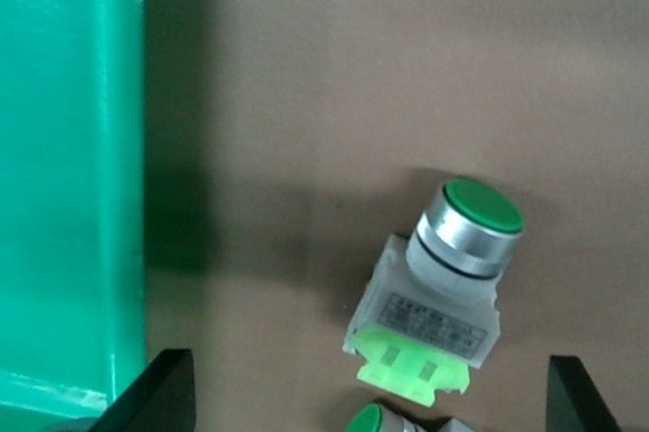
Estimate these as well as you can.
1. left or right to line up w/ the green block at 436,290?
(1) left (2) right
2
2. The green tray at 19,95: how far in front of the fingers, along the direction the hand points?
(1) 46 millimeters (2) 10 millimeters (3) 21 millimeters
3
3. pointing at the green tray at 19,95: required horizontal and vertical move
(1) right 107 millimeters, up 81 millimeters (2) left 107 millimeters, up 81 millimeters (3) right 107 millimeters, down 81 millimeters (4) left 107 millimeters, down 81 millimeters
2
